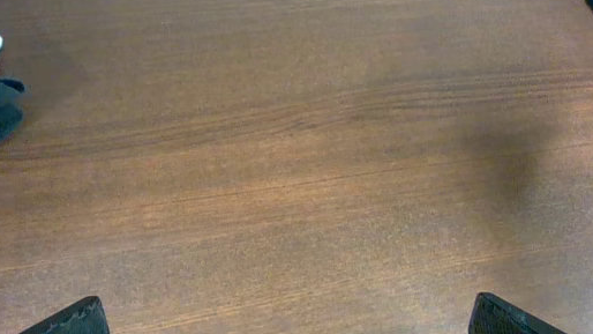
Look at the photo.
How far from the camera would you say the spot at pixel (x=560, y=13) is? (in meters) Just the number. 0.507
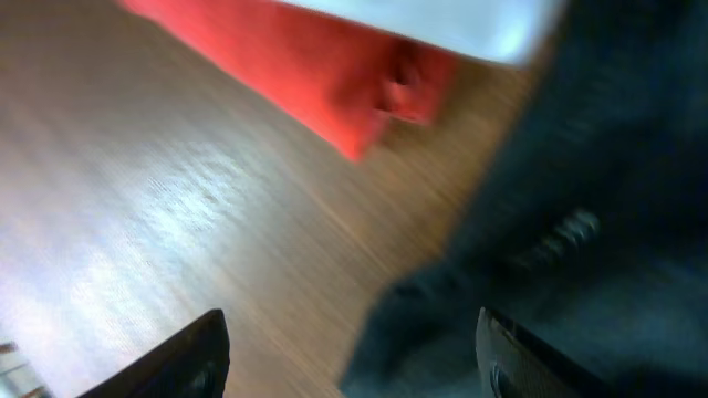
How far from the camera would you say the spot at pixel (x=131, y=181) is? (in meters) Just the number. 0.213
